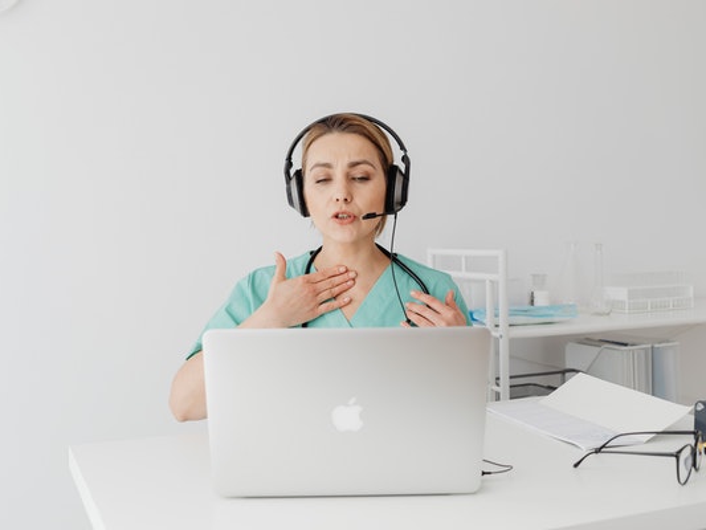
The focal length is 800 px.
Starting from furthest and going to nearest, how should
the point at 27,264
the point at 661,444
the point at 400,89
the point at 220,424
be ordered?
the point at 400,89 → the point at 27,264 → the point at 661,444 → the point at 220,424

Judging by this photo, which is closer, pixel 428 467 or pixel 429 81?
pixel 428 467

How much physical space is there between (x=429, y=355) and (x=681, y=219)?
2.72m

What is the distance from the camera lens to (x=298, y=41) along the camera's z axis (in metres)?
2.68

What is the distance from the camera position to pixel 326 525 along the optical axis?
1005 millimetres

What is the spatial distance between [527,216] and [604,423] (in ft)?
5.60

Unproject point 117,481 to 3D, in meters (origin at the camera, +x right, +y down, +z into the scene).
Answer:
(-0.35, 0.32, 1.20)

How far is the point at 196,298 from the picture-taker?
2.57m

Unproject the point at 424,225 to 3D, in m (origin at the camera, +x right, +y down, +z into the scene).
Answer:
(0.26, -0.14, 2.90)

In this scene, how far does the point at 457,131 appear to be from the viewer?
295cm

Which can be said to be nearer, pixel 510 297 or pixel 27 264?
pixel 27 264

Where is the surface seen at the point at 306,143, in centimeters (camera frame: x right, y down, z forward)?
(-9, -24, 162)

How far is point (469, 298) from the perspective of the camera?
286 centimetres

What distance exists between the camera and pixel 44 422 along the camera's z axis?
2384 mm

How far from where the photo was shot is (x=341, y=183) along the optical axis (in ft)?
5.08

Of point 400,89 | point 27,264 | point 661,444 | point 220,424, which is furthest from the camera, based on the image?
point 400,89

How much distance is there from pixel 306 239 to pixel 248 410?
1705mm

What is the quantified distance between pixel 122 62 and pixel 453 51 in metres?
1.19

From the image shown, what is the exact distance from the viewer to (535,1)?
10.1 ft

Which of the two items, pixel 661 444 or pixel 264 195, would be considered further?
pixel 264 195

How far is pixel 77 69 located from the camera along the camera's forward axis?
2.38 m

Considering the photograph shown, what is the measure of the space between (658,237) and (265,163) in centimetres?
174

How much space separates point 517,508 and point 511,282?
1.99 meters
